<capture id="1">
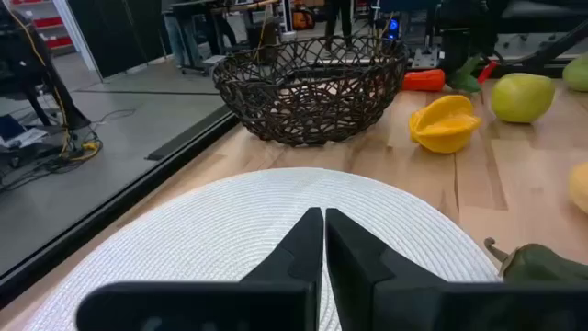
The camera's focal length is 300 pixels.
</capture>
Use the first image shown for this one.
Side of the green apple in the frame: right.
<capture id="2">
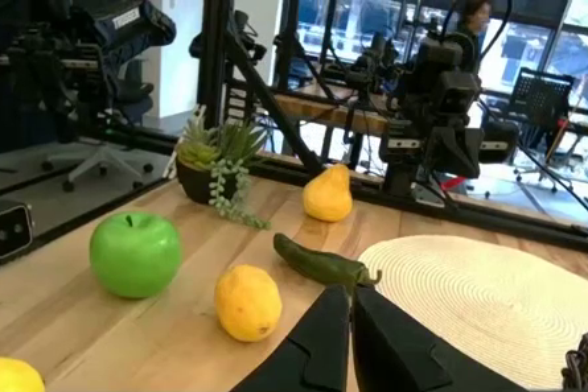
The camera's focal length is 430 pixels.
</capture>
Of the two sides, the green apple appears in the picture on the left.
